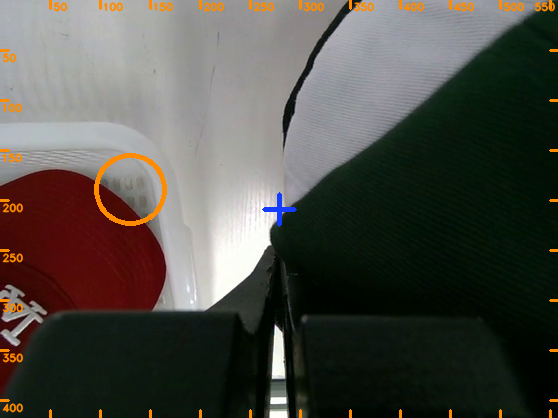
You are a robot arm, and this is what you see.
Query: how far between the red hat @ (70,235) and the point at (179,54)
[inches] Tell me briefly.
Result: Close to 6.3 inches.
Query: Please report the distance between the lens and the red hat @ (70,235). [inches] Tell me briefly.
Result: Somewhere near 9.7 inches.
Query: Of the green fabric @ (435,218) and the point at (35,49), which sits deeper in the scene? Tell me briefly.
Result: Probably the point at (35,49).
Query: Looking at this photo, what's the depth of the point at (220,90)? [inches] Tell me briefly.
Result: Somewhere near 10.8 inches.
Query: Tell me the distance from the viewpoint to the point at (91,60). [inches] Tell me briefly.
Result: About 10.2 inches.
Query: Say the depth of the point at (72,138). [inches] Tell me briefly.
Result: It's 7.0 inches away.
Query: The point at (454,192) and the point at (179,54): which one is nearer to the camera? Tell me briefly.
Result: The nearer one is the point at (454,192).
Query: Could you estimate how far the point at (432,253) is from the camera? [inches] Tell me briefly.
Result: 3.1 inches.
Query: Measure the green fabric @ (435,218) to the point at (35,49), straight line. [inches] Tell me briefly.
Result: About 12.0 inches.
